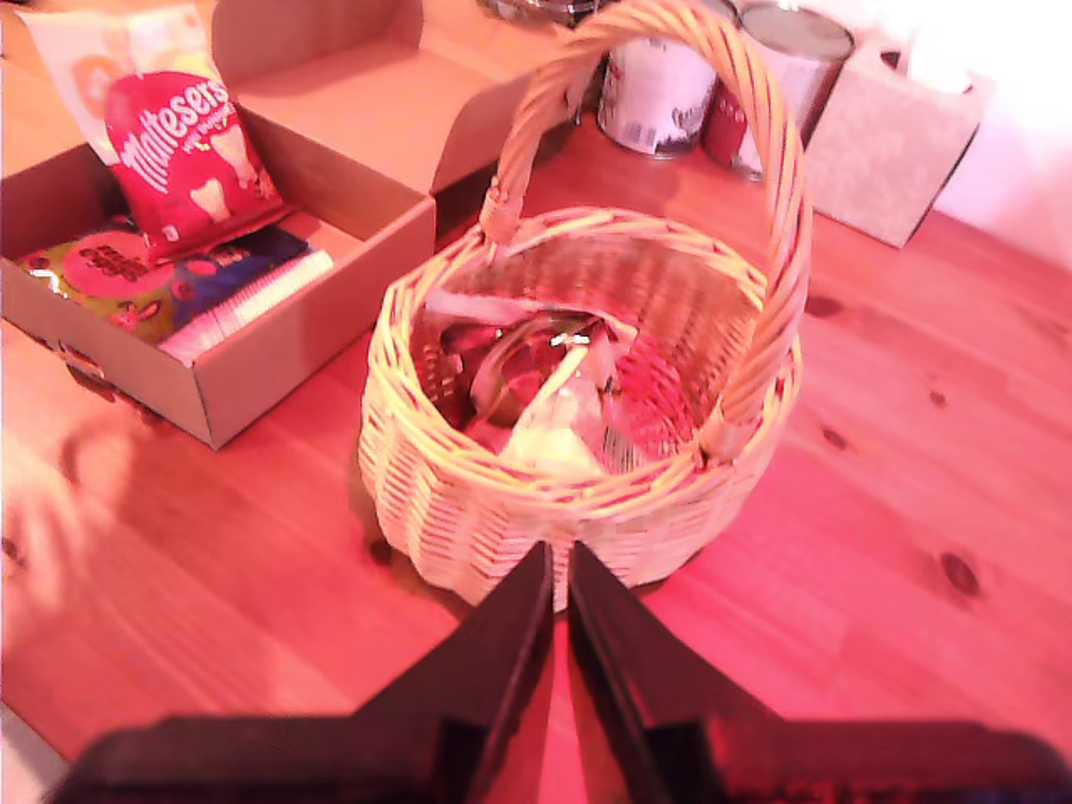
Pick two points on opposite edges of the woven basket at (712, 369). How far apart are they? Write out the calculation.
Physical span ≈ 25.7 cm
Edges: (436, 586), (776, 88)
Span in the image = sqrt((776 - 436)^2 + (586 - 88)^2) = 603 px
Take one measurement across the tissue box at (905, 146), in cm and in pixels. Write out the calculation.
Physical span ≈ 11.2 cm
Edges: (824, 109), (953, 169)
Span in the image = sqrt((953 - 824)^2 + (169 - 109)^2) = 142 px
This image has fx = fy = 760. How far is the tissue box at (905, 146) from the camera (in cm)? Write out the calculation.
Depth = focal length * physical span / span in the image = 760 * 11.2 / 142 = 59.9 cm
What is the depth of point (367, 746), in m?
0.06
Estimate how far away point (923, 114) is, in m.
0.59
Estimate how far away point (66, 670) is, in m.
0.34
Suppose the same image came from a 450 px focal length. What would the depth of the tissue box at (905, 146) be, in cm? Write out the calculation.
Depth = focal length * physical span / span in the image = 450 * 11.2 / 142 = 35.5 cm
